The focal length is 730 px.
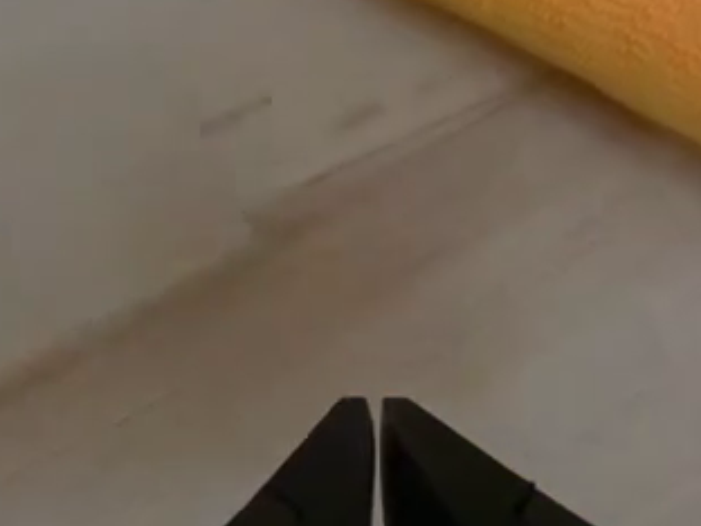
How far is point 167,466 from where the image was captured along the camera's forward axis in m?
0.13

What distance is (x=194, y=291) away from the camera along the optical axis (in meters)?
0.13

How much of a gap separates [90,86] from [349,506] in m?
0.09

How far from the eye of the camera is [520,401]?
0.466 ft

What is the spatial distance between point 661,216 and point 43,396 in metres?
0.12

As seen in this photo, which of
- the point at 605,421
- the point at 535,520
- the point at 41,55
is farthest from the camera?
the point at 605,421

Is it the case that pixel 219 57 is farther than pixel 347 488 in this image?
Yes

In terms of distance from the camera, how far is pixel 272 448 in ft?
0.44

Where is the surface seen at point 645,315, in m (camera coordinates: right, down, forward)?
(0.058, 0.011, 0.146)

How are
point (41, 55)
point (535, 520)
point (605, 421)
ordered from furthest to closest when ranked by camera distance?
point (605, 421)
point (41, 55)
point (535, 520)

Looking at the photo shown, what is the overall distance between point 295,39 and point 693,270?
89mm

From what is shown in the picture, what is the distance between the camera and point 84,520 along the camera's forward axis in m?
0.13

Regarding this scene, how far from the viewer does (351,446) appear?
84 millimetres

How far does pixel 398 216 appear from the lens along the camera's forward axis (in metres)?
0.14

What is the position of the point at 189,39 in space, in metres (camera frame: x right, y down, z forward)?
(-0.028, -0.038, 0.125)

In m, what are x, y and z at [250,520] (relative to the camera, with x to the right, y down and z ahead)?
(-0.009, 0.024, 0.066)

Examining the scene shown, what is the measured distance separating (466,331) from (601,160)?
0.135 feet

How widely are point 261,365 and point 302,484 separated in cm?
5.9

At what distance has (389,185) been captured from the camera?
0.13 m

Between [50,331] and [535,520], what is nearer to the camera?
[535,520]

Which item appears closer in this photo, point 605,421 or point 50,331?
point 50,331

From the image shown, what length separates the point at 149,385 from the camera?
128 mm

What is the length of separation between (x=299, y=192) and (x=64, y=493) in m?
0.07
